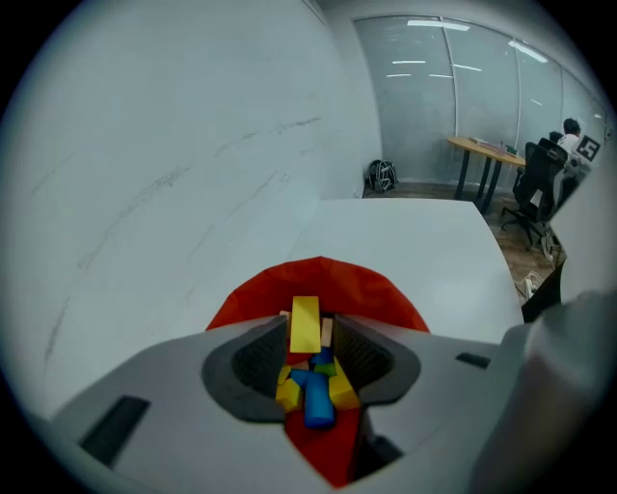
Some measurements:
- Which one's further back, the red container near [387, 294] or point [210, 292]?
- point [210, 292]
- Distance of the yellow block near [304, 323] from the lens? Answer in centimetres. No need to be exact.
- around 11 centimeters
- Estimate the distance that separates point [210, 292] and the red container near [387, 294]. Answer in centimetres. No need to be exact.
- around 26 centimeters
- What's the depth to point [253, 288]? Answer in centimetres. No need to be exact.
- around 13 centimeters
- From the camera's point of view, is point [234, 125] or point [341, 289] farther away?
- point [234, 125]
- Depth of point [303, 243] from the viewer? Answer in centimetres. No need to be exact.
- around 44 centimeters
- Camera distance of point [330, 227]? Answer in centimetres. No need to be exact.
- around 46 centimeters
